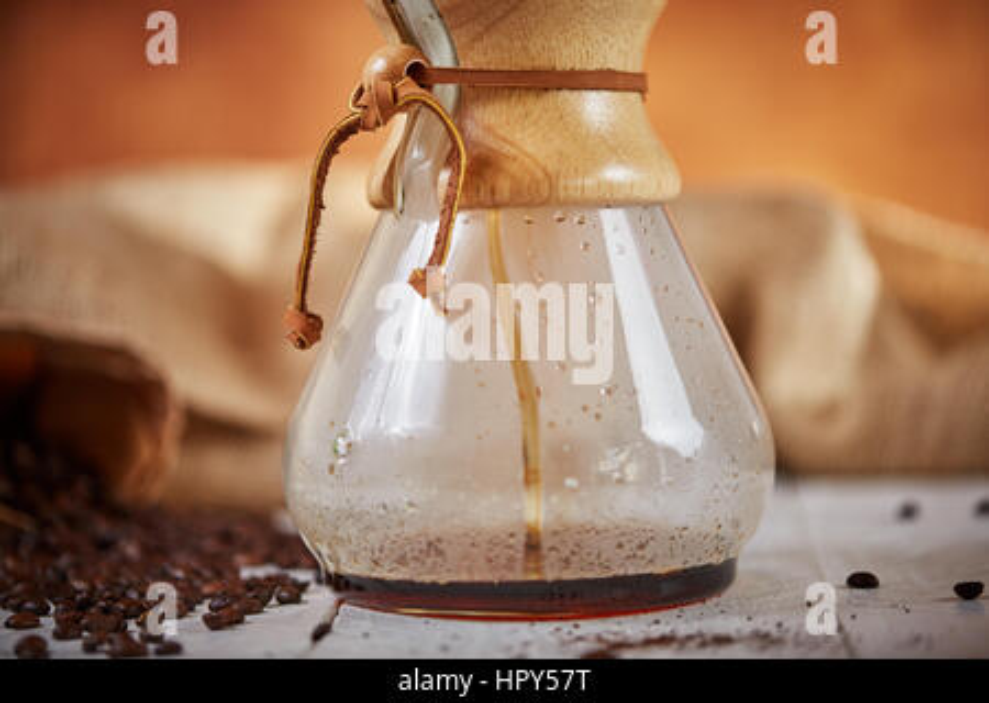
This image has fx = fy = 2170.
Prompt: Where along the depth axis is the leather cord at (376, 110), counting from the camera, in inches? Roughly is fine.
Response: Approximately 23 inches

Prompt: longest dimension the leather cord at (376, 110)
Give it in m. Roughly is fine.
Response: Approximately 0.11 meters

